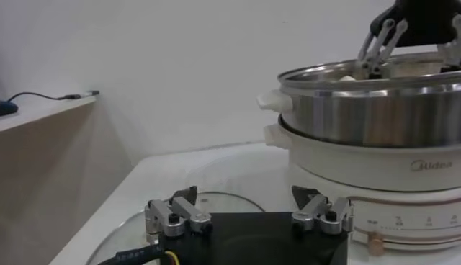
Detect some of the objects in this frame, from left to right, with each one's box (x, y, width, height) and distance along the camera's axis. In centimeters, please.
dark blue computer mouse: [0, 101, 18, 15]; 47.8 cm
white electric cooker: [264, 124, 197, 129]; 26.6 cm
stainless steel steamer pot: [278, 53, 183, 95]; 22.7 cm

